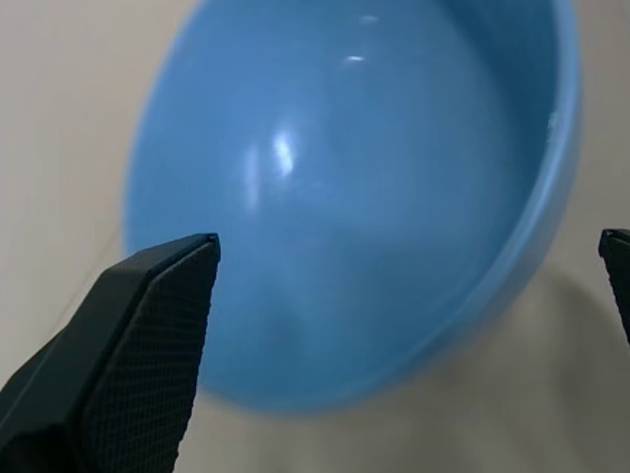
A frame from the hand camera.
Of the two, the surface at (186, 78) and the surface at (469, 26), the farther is the surface at (186, 78).
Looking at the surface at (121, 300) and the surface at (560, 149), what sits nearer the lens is the surface at (121, 300).
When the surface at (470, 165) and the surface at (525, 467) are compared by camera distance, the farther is the surface at (470, 165).
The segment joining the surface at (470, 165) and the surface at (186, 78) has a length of 10.4 cm.
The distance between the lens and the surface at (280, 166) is 19.4 cm.
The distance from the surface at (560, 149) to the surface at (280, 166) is 10.6 cm.
